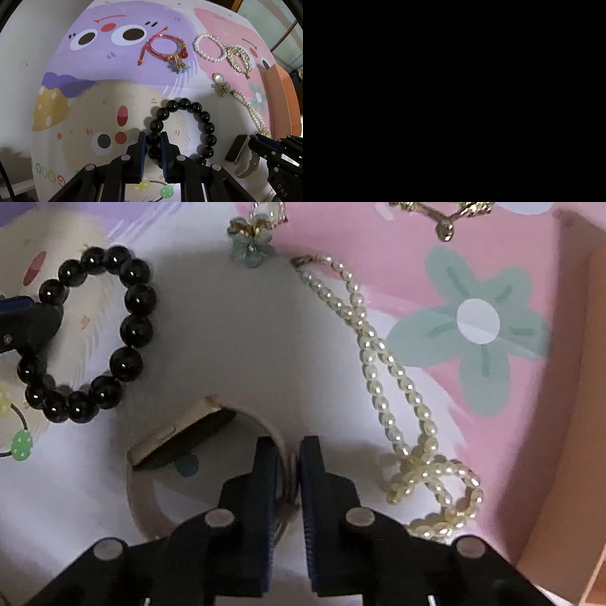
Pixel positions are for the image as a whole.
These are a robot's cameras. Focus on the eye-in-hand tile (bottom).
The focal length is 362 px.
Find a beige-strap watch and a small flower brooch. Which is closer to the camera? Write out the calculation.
Beige-strap watch: pixel (181, 433), depth ≈ 12.0 cm
Small flower brooch: pixel (256, 229), depth ≈ 15.5 cm
Comparison: 12.0 < 15.5
Closer: beige-strap watch
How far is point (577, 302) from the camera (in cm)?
13.5
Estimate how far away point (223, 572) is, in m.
0.066
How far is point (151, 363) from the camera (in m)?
0.153
